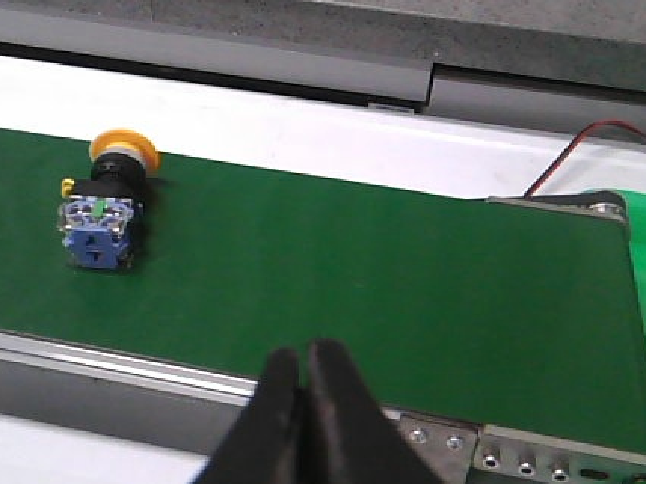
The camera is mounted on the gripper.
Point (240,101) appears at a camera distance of 572 mm.
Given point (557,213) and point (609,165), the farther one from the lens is point (609,165).
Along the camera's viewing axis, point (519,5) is 518 mm out.
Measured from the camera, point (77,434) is 371 mm away.
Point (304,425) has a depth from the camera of 91 mm.
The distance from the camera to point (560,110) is 546 mm.
